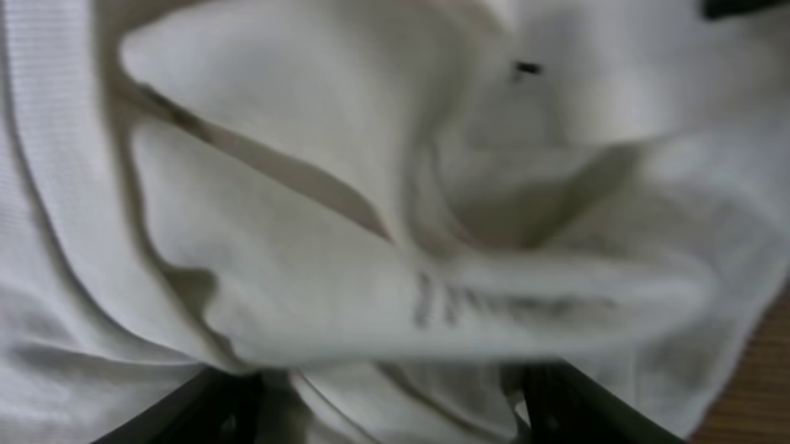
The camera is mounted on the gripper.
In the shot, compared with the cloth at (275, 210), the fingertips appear lower.
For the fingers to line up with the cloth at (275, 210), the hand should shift 21mm left.
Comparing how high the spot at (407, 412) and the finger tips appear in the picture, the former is lower.
